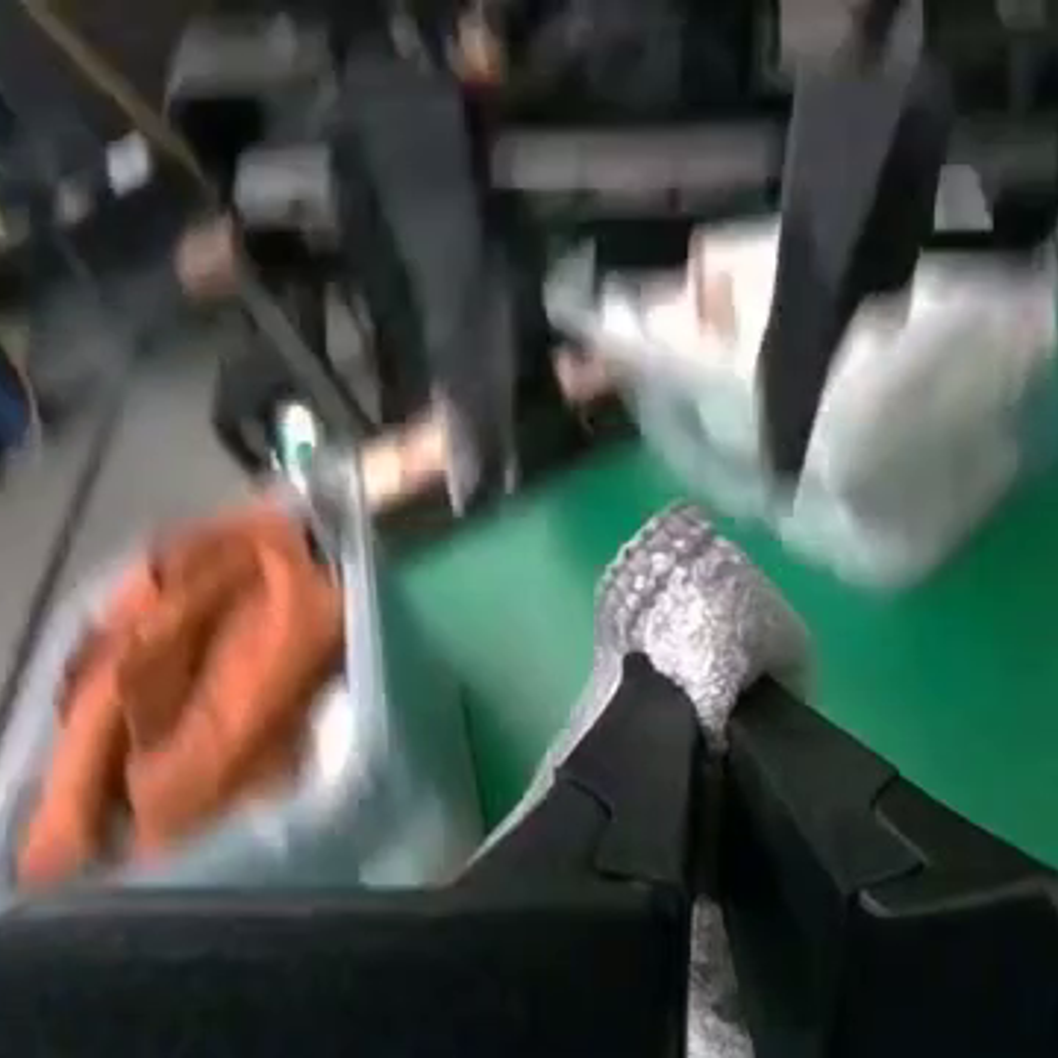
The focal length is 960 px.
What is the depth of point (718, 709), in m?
0.09
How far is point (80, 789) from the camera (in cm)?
39.0
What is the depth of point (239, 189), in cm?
20.9
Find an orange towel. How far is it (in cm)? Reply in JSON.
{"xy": [198, 671], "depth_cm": 42.5}
